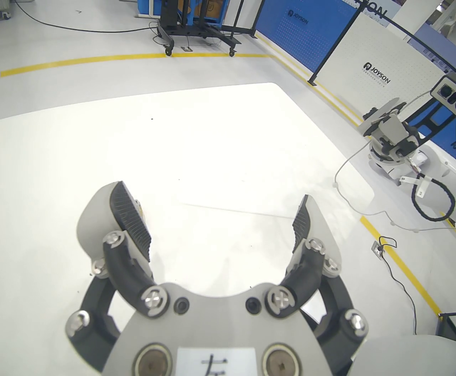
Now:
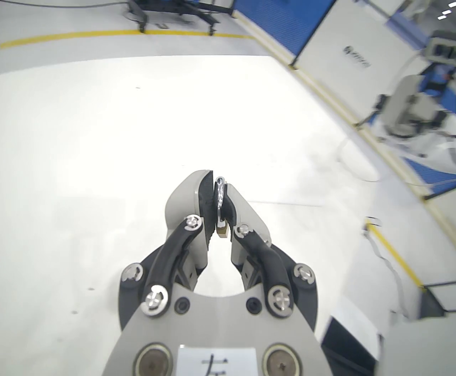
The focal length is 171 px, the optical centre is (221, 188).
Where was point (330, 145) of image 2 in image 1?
[322, 165]
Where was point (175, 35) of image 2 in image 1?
[198, 57]
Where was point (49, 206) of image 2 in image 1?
[84, 204]
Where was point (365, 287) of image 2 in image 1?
[376, 311]
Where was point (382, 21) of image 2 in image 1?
[404, 39]
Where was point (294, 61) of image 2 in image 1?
[312, 78]
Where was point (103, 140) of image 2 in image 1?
[124, 160]
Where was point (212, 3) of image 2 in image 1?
[234, 25]
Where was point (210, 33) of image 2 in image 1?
[231, 54]
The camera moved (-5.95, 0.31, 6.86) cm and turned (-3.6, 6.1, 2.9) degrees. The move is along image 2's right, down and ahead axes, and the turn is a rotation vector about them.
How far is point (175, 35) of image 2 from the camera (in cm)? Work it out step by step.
In image 1: (198, 57)
Lens distortion: too large to triangulate
Depth: about 187.3 cm
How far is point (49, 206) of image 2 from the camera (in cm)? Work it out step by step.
In image 1: (84, 204)
Lens distortion: too large to triangulate
Depth: about 17.7 cm
